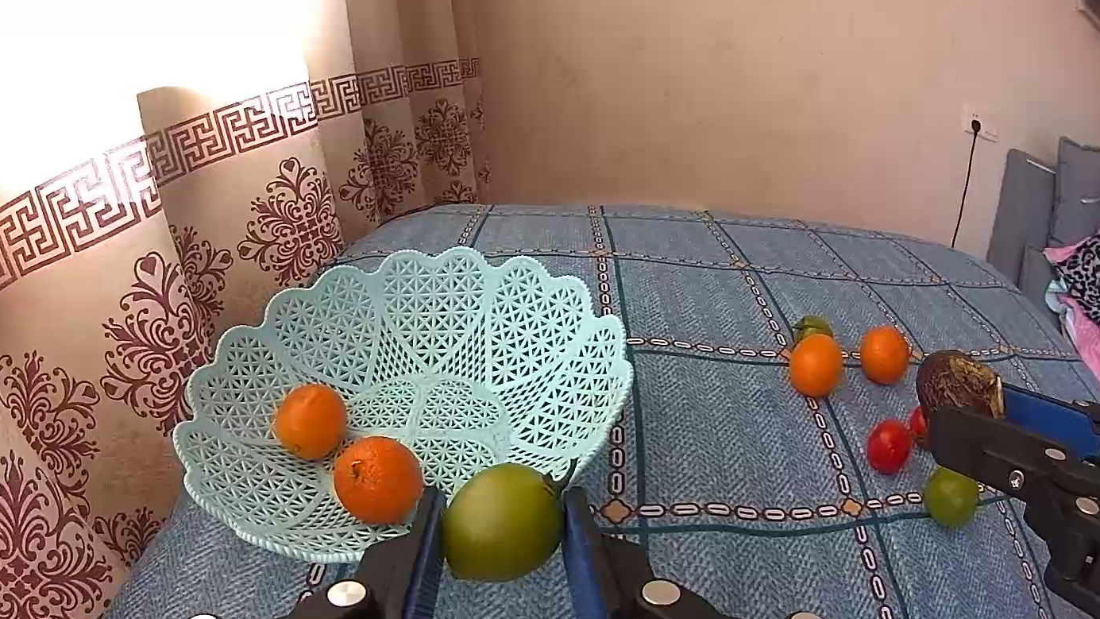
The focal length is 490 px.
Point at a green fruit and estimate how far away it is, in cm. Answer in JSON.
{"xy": [503, 524], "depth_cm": 10.5}
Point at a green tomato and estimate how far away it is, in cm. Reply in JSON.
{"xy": [812, 323], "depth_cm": 27.8}
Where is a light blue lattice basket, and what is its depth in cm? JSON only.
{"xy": [463, 359], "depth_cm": 29.5}
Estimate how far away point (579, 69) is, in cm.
100.7
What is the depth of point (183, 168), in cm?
34.2
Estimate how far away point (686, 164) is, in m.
1.11
